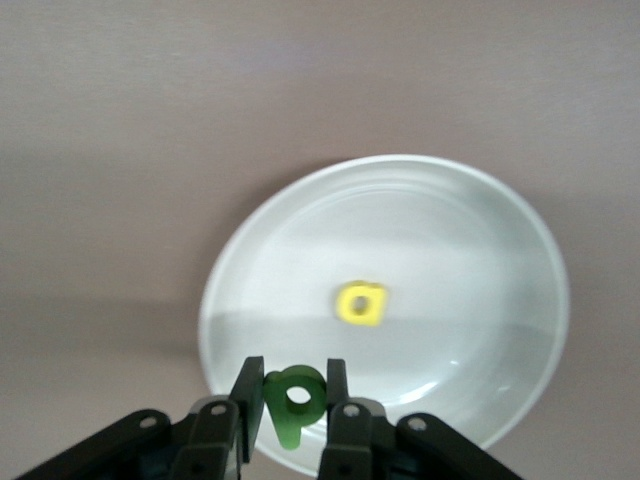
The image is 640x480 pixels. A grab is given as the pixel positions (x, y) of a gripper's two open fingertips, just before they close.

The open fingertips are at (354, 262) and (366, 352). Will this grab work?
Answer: No

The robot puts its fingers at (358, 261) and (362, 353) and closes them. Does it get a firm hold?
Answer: No

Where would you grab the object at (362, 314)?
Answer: [[319, 300], [400, 305]]

